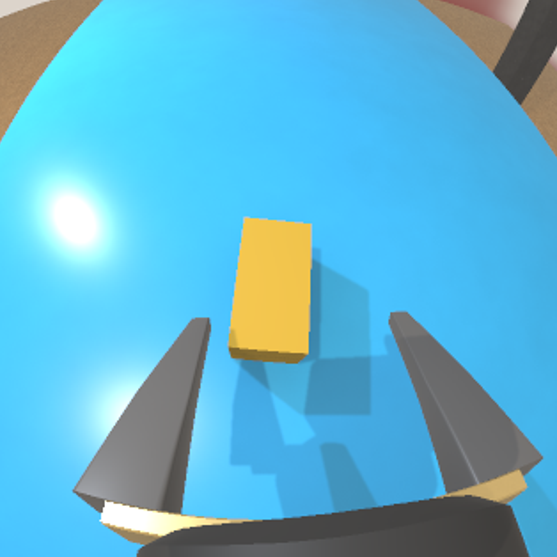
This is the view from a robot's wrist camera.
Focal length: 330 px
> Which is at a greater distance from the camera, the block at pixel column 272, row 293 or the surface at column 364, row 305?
The surface at column 364, row 305
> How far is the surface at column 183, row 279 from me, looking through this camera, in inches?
7 in
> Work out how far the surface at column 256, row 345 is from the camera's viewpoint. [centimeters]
14 cm
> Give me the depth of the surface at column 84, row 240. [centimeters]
18 cm
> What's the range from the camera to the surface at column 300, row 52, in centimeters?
29 cm
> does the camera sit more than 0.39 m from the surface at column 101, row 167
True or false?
False
